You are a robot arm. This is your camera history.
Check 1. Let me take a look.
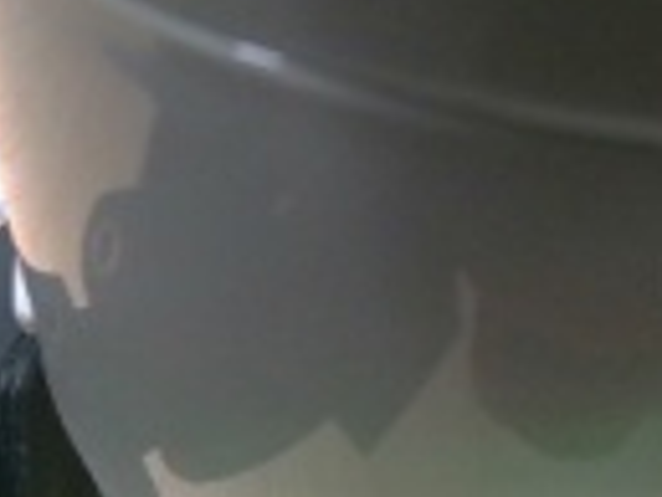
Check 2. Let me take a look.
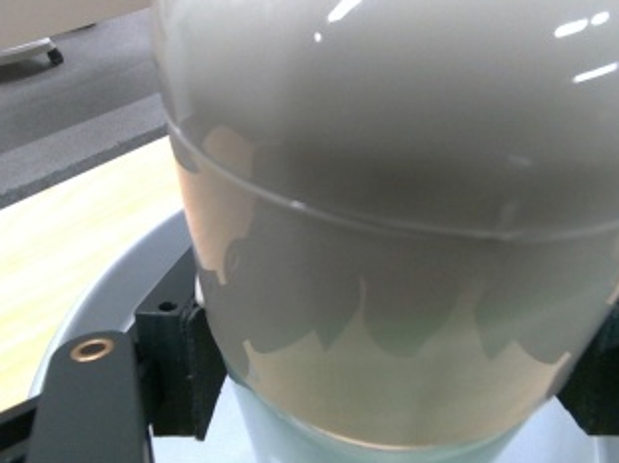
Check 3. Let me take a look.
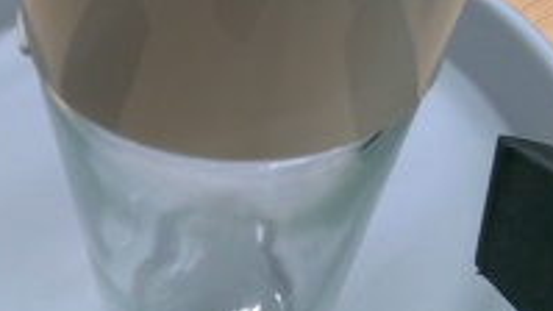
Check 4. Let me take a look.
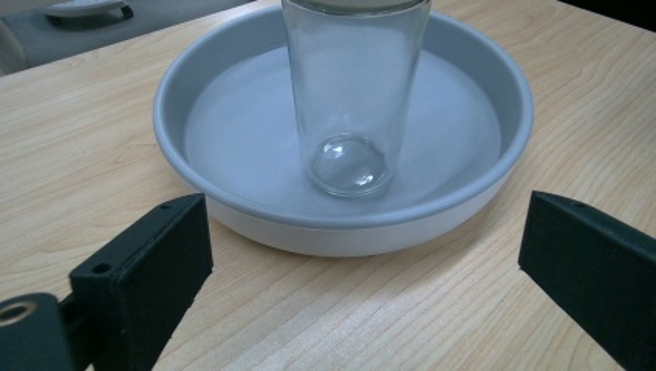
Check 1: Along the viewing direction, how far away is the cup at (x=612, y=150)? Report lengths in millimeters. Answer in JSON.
{"value_mm": 44}
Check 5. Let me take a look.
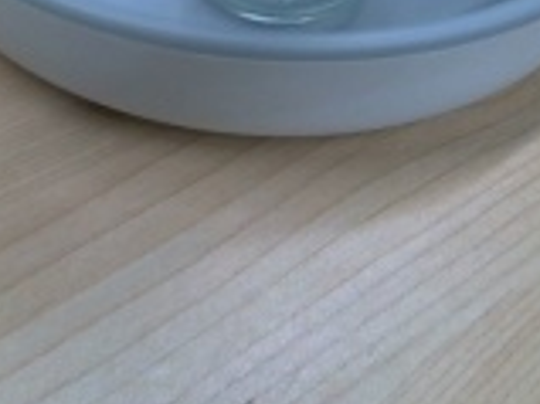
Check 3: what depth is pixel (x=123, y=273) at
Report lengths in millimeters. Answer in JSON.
{"value_mm": 111}
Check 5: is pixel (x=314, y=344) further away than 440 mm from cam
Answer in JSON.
{"value": false}
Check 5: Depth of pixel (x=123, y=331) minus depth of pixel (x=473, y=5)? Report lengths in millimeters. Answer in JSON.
{"value_mm": -54}
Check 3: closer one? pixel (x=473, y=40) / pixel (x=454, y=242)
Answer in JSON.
{"value": "pixel (x=454, y=242)"}
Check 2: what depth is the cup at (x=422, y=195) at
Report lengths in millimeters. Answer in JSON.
{"value_mm": 42}
